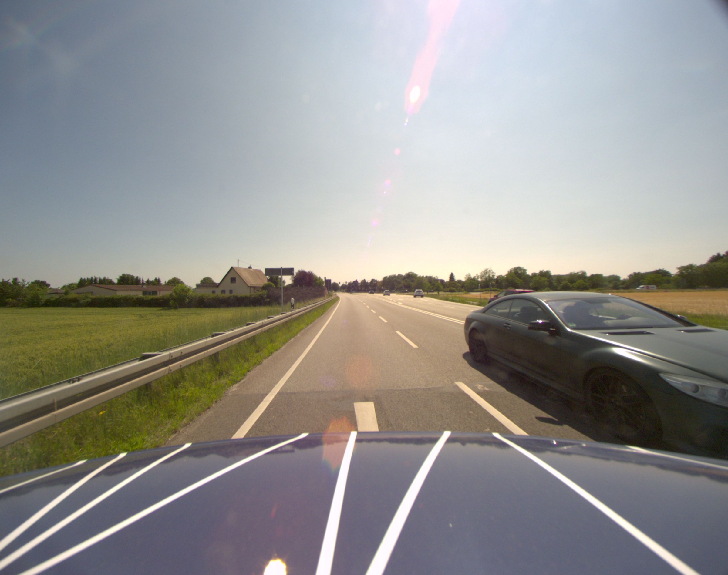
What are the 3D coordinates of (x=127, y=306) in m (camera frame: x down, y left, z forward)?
(3.38, 41.98, 47.31)

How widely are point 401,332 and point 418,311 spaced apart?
9.96m

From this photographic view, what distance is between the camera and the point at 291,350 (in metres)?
7.92

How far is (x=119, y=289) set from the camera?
5894cm

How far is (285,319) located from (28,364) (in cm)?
783

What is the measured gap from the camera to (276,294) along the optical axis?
4141 cm

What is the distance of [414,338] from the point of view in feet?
31.2

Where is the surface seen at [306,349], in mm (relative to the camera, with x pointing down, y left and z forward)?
(1838, 1722, 8120)

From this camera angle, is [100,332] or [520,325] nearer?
[520,325]

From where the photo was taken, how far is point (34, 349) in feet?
35.9

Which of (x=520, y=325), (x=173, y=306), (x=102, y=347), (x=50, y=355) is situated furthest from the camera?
(x=173, y=306)

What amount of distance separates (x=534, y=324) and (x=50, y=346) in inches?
737

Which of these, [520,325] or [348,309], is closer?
[520,325]

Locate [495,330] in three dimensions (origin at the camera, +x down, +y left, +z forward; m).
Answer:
(0.73, -2.23, 4.78)

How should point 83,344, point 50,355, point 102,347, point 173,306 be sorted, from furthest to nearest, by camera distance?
point 173,306
point 83,344
point 102,347
point 50,355

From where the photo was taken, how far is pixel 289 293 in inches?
1612

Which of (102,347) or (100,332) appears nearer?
(102,347)

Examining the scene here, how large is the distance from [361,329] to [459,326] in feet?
19.9

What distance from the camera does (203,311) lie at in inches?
1431

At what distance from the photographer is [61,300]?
50.5 metres

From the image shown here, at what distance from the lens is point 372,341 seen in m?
9.03

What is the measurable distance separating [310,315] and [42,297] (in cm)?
6746

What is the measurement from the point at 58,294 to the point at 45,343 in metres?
61.9
